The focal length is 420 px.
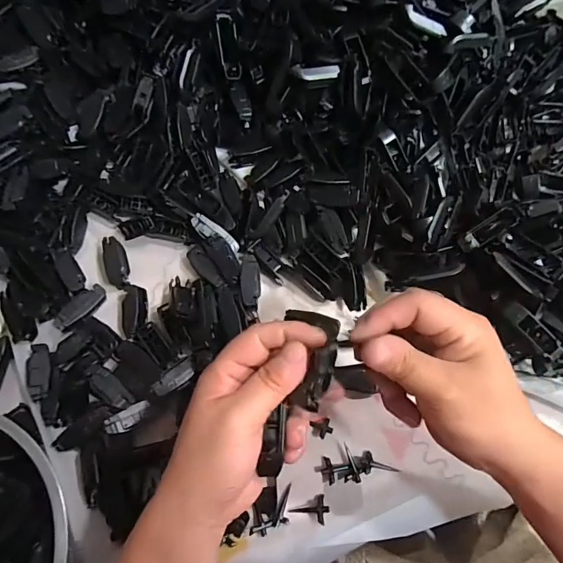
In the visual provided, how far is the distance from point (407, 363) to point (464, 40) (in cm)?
31.6

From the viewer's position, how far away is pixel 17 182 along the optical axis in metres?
0.406

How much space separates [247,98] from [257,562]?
1.331ft

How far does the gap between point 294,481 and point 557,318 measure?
250 mm

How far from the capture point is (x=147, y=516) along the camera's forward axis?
8.84 inches

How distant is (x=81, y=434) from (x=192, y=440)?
0.580ft

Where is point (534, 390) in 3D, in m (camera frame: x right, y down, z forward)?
(0.205, 0.088, 0.328)

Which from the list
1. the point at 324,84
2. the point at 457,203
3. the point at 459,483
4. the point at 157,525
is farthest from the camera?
the point at 324,84

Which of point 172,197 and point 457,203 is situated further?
point 172,197

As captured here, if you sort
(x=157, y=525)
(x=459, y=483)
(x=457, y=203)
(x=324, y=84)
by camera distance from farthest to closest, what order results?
(x=324, y=84) → (x=457, y=203) → (x=459, y=483) → (x=157, y=525)

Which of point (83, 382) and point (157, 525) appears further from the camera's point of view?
point (83, 382)

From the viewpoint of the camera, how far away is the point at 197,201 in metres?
0.407

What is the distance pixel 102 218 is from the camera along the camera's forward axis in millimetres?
419

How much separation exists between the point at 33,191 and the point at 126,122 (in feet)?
0.348

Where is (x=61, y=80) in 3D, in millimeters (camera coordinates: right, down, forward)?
(-204, -187, 414)

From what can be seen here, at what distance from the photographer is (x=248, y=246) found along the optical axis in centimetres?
39.6

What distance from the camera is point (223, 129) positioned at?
0.424 meters

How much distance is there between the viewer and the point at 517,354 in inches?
13.45

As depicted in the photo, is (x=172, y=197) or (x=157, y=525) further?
(x=172, y=197)

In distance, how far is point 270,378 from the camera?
0.226 metres

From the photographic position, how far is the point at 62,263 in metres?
0.399

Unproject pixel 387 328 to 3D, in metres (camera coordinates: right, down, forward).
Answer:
(0.056, 0.025, 0.217)

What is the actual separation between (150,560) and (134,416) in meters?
0.137
